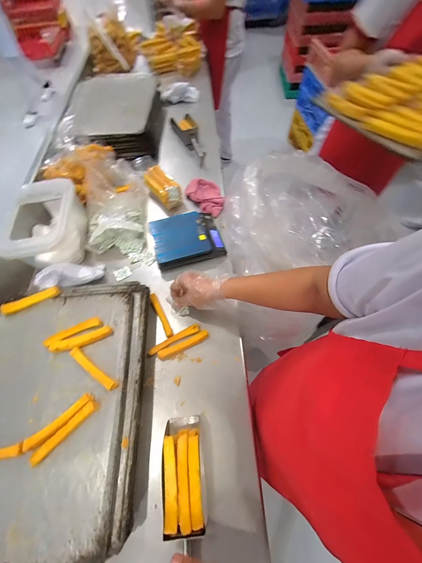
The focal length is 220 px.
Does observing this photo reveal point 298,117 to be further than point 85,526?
Yes

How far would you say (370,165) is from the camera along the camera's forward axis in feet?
3.040

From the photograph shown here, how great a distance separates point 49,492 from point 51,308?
13.72 inches

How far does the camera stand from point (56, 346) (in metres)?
0.476

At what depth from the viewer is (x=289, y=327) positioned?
2.279 feet

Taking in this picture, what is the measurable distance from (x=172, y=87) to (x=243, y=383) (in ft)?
4.130

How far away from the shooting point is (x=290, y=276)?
42.8cm

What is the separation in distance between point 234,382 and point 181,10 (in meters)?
1.834

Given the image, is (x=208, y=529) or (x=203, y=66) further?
(x=203, y=66)

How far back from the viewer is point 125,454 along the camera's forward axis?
0.409 m

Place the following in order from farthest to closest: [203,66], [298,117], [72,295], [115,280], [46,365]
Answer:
[298,117]
[203,66]
[115,280]
[72,295]
[46,365]

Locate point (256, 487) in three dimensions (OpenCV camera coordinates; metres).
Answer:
(0.088, 0.400, 0.433)

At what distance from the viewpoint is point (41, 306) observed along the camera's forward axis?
1.747ft

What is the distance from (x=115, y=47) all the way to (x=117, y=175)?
81.3 centimetres

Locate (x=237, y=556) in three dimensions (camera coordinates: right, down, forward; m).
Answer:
(0.046, 0.472, 0.383)

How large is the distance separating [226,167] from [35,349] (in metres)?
2.146

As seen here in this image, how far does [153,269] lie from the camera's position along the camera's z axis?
63.9 centimetres

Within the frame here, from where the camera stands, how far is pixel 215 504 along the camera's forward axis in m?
0.411

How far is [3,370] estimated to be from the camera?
46.9cm

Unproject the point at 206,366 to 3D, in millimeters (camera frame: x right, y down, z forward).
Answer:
(-10, 200, 526)

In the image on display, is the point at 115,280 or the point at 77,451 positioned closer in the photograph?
the point at 77,451

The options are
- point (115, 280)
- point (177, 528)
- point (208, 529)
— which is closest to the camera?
point (177, 528)

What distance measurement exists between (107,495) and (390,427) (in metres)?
0.441
